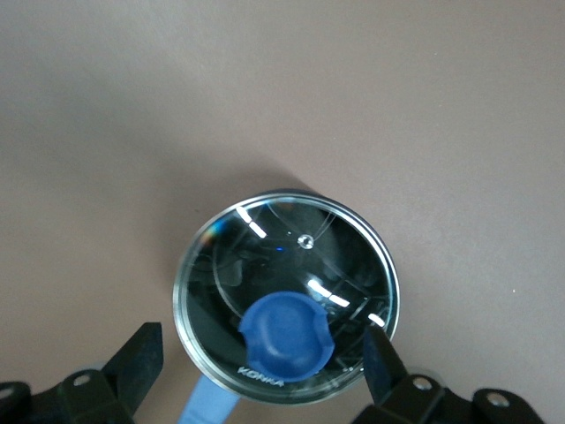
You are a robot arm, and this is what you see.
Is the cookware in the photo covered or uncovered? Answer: Covered with a lid
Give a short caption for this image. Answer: Lidded cookware near a robot gripper
the surface at (x=114, y=367) vs the surface at (x=161, y=99), which is further away Answer: the surface at (x=161, y=99)
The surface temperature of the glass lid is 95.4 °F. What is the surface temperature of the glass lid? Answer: The surface temperature of the glass lid is 95.4 °F.
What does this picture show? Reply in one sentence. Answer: A dark pot or pan with a clear glass lid, a blue knob and a blue handle sits on a plain beige surface, with black gripper fingers at the bottom of the view.
Compute the depth of the blue knob near (x=284, y=336) in camera coordinates. [centimeters] Roughly is fine. Don't use digits. Answer: twenty-two centimetres
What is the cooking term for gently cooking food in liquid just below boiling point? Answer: Simmering
